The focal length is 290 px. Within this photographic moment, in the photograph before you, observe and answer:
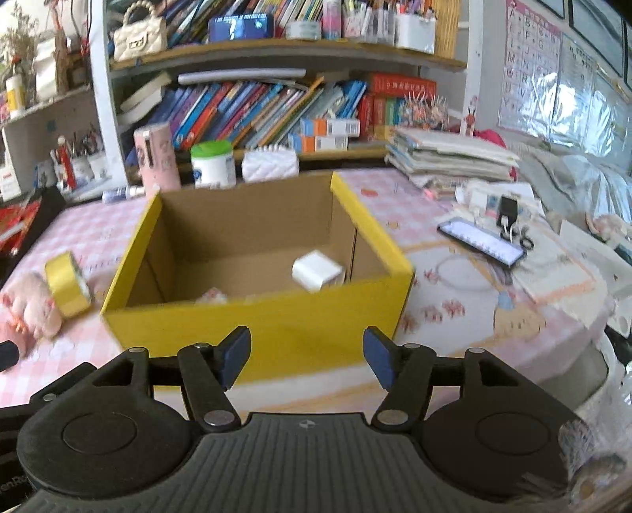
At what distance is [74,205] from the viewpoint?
2.046 feet

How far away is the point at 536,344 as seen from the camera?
0.925ft

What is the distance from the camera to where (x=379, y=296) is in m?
0.22

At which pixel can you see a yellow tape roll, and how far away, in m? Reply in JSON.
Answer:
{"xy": [67, 285], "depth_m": 0.279}

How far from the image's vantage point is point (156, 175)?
546 millimetres

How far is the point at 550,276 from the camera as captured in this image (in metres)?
0.37

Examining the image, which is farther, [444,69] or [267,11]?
[444,69]

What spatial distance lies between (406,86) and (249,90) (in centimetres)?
44.1

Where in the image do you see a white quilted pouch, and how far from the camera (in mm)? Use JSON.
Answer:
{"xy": [269, 164], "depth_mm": 607}

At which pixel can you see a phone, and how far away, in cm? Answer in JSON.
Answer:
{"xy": [480, 240], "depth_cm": 43.0}

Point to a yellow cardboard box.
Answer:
[253, 327]

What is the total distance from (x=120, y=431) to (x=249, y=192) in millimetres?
348

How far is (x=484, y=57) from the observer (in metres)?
0.81

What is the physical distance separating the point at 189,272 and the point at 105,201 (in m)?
0.40

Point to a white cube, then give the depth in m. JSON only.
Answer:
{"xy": [318, 271], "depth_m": 0.356}

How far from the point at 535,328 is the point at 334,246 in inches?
12.28

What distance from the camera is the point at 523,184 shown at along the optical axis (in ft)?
1.76

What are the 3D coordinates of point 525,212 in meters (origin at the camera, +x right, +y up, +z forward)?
(0.447, 0.100, 0.470)

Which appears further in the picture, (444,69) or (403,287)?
(444,69)

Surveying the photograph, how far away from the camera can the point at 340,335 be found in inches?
9.46

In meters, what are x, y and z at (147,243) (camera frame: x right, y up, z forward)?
(-0.169, 0.020, 0.286)

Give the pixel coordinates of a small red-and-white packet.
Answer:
(211, 296)

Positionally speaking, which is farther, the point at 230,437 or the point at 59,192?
the point at 59,192
